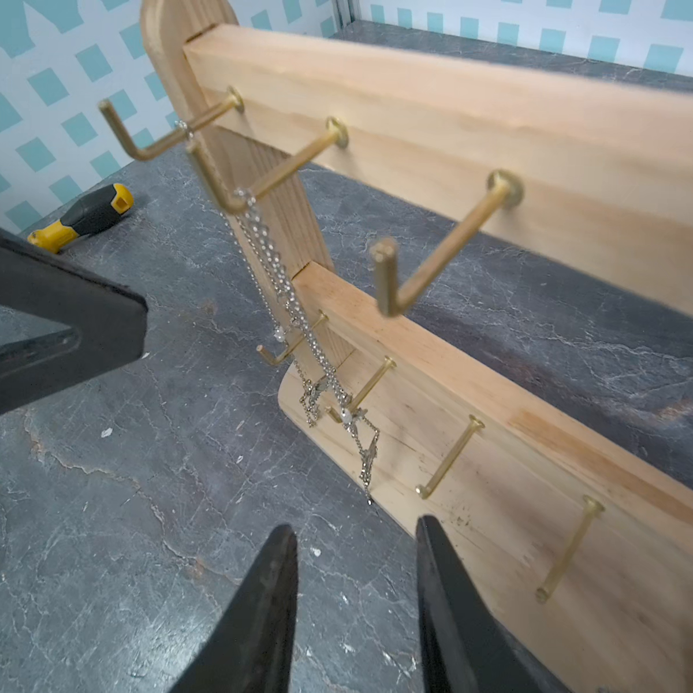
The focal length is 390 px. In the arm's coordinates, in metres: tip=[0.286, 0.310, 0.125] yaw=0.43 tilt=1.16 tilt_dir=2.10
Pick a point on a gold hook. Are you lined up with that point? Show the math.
Gold hook: pixel (502, 183)
Spot straight below the gripper: (403, 612)
Gap right in the picture ≈ 0.038 m
Gap up in the picture ≈ 0.039 m
Picture right, in the arm's axes = (cos(yaw), sin(yaw)) = (cos(0.43), sin(0.43)) = (0.909, 0.417)
Picture up, in the arm's axes = (-sin(yaw), cos(yaw)) = (-0.417, 0.909)
Move = gap right × picture right + gap up × picture up = 0.038 × (0.909, 0.417) + 0.039 × (-0.417, 0.909) = (0.018, 0.051) m
Target = tip + move = (0.286, 0.310) + (0.018, 0.051) = (0.304, 0.361) m
Distance to move = √(0.018² + 0.051²) = 0.054 m
Lined up (within 0.02 m)? 0.054 ≥ 0.02, so no
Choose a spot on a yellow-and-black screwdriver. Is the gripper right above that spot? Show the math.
Yellow-and-black screwdriver: pixel (102, 205)
Spot straight below the gripper: (403, 612)
Gap right in the picture ≈ -0.285 m
Gap up in the picture ≈ 0.326 m
Picture right, in the arm's axes = (cos(yaw), sin(yaw)) = (cos(0.43), sin(0.43)) = (0.909, 0.417)
Picture up, in the arm's axes = (-sin(yaw), cos(yaw)) = (-0.417, 0.909)
Move = gap right × picture right + gap up × picture up = -0.285 × (0.909, 0.417) + 0.326 × (-0.417, 0.909) = (-0.395, 0.177) m
Target = tip + move = (0.286, 0.310) + (-0.395, 0.177) = (-0.109, 0.487) m
Distance to move = √((-0.395)² + 0.177²) = 0.433 m
Lined up (within 0.02 m)? 0.433 ≥ 0.02, so no
